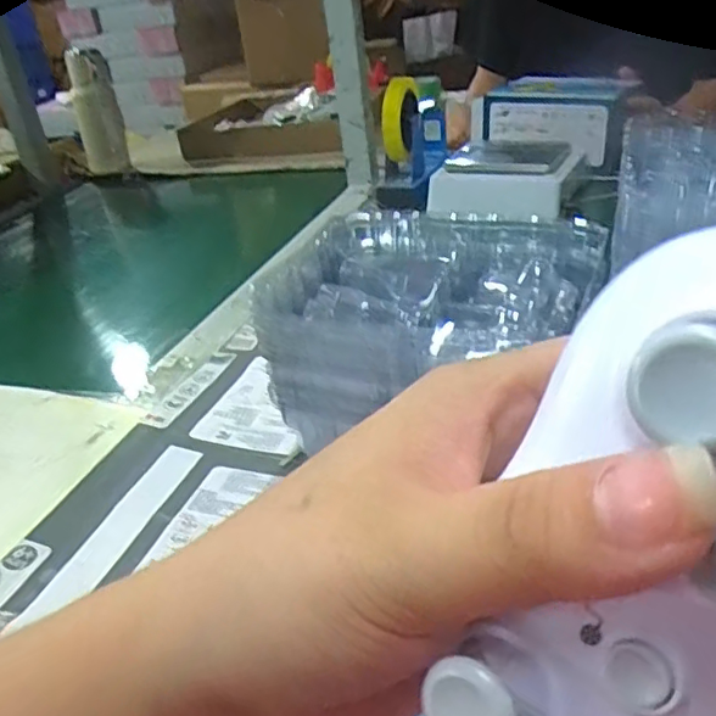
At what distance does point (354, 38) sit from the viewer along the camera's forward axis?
98.2cm

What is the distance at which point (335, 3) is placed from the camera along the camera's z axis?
3.148 feet

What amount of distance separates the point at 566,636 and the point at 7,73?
144.7cm

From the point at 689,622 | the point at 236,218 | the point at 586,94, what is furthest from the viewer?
the point at 236,218

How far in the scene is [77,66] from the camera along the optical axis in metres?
1.241

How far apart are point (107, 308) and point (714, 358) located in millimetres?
1213

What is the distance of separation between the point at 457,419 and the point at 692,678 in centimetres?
5.6

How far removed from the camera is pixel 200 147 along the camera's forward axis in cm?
139.0

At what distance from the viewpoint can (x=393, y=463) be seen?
124 millimetres

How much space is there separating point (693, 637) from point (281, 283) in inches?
15.21

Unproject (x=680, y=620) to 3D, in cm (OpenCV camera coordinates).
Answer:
(4.5, 3.7, 9.7)

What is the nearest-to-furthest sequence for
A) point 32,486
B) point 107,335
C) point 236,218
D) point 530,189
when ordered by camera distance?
point 32,486
point 530,189
point 107,335
point 236,218

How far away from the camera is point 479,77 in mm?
1365

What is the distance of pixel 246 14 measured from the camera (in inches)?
103.58

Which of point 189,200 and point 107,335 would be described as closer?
point 107,335

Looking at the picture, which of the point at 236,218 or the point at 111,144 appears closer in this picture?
the point at 111,144

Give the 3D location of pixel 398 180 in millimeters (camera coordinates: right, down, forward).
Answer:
(59, -256, 996)

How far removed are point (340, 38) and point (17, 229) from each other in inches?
24.22

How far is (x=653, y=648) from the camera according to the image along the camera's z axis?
0.318 ft

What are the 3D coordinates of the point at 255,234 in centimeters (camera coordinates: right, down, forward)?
(-24.5, -29.4, 164.6)

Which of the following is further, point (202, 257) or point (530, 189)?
point (202, 257)

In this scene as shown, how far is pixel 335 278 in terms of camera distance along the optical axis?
511 mm

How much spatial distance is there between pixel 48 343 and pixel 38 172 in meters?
0.449
